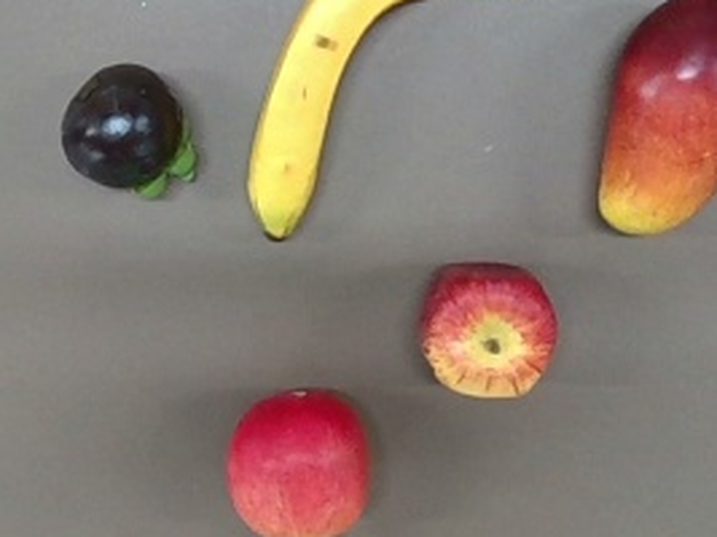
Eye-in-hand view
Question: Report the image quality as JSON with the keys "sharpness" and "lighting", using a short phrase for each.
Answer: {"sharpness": "slightly soft", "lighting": "even with soft shadows"}

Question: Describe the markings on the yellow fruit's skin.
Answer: It has a few small brown marks on its yellow skin.

Question: How far is point 422,425 from where the picture was taken? Answer in m.
Answer: 0.58 metres

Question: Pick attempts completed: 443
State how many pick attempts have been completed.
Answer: 443 pick attempts

Question: Hey, which is nearer the camera, the apple located at 487,331 or point 627,495?
Answer: The apple located at 487,331

Question: distance camera the banana located at 342,46
Answer in m.
Answer: 0.50 metres

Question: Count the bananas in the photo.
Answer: There is one banana.

